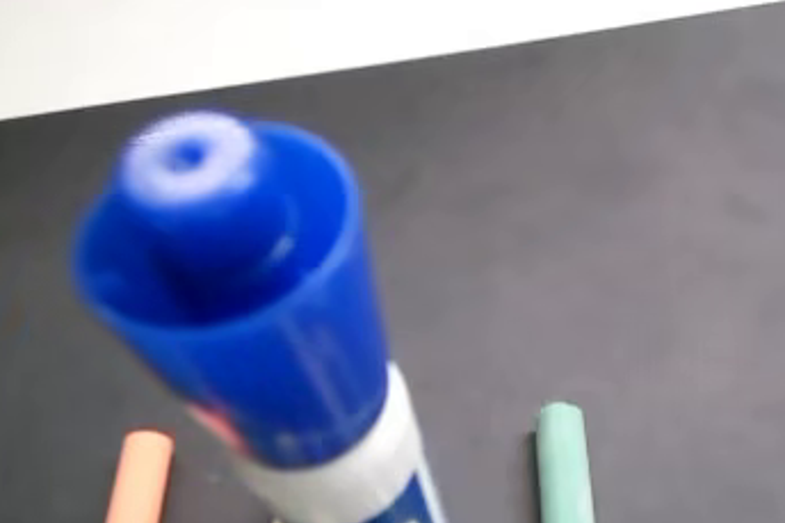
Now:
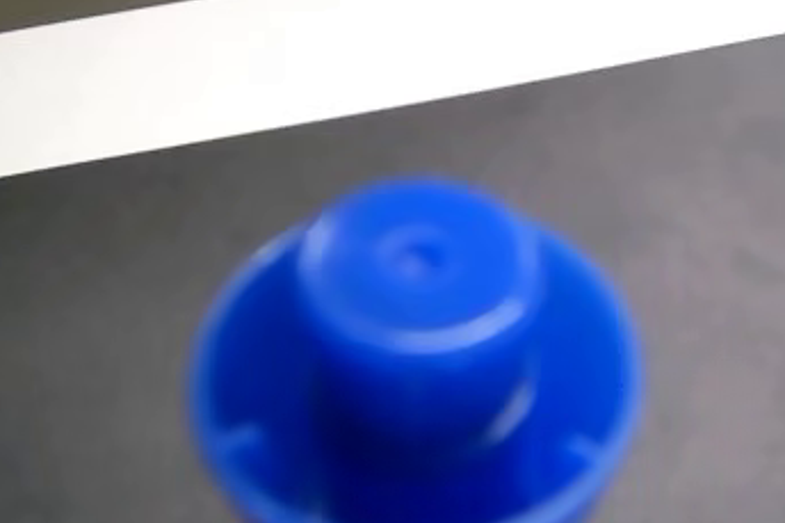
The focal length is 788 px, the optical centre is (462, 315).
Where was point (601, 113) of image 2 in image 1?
[609, 68]
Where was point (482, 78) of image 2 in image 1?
[500, 34]
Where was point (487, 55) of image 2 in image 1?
[504, 13]
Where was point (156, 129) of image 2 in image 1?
[196, 71]
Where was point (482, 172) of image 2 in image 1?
[498, 118]
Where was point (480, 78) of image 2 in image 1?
[498, 34]
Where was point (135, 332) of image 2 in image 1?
hidden
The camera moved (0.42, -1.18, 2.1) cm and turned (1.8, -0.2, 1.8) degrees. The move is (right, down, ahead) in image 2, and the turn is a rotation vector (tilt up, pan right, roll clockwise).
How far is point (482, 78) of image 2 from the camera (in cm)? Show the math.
Match in image 1: (500, 34)
Lens distortion: small
Corrected for the turn = (500, 34) rotated by (-1.8, 0.2, -1.8) degrees = (494, 60)
Shift in y = 60 − 78 = -18 px
Pixels from centre = 60 − 315 = -255 px
Depth = (focal length × move down − pixels from centre × move ahead) ÷ shift = (788 × (-1.18) − (-255) × 2.1) ÷ (-18) = (-929.84 − (-535.5)) ÷ (-18) = -394.34 ÷ (-18) = 21.9 cm
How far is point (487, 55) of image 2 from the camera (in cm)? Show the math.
Match in image 1: (504, 13)
Lens distortion: small
Corrected for the turn = (504, 13) rotated by (-1.8, 0.2, -1.8) degrees = (497, 40)
Shift in y = 40 − 55 = -15 px
Pixels from centre = 40 − 315 = -275 px
Depth = (focal length × move down − pixels from centre × move ahead) ÷ shift = (788 × (-1.18) − (-275) × 2.1) ÷ (-15) = (-929.84 − (-577.5)) ÷ (-15) = -352.34 ÷ (-15) = 23.5 cm
